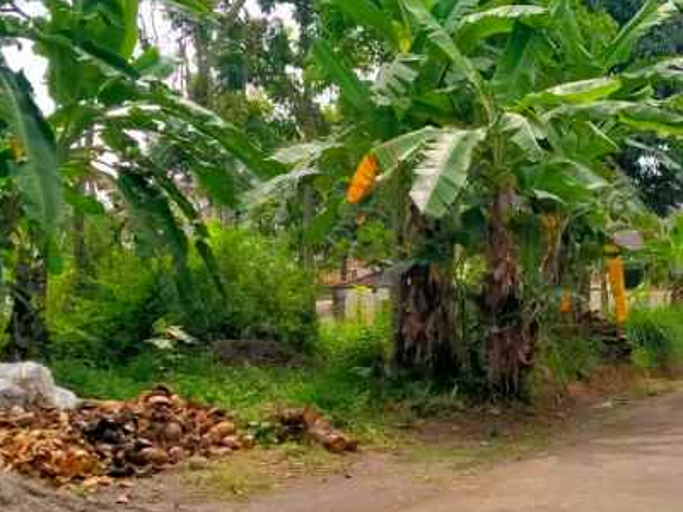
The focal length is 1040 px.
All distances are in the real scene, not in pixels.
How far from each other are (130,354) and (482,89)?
4988 millimetres

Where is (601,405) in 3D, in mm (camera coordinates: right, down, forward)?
(3271, 1873, 12722)

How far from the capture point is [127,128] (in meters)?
10.5

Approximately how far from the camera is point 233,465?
759 cm

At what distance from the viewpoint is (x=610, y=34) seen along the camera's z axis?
14160mm

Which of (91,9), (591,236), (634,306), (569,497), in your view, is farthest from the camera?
(634,306)

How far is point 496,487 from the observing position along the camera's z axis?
705 centimetres

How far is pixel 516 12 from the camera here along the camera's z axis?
933 centimetres

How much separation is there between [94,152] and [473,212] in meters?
3.81

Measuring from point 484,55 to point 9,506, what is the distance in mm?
7840

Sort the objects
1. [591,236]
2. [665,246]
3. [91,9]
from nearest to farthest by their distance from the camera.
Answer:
[91,9], [591,236], [665,246]

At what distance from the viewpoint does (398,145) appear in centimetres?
885

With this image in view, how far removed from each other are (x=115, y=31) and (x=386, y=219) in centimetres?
341

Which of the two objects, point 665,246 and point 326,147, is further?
point 665,246

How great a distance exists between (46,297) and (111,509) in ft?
21.0

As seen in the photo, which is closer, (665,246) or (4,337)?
(4,337)

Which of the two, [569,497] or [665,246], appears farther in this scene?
[665,246]

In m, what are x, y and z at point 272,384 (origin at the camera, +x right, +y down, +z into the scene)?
(-0.69, 1.31, 10.65)

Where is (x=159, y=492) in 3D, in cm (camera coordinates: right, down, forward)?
(-115, 151, 673)

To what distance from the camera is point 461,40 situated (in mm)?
9994

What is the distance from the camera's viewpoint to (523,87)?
33.0 ft

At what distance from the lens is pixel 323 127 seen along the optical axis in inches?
886

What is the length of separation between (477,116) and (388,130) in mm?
906
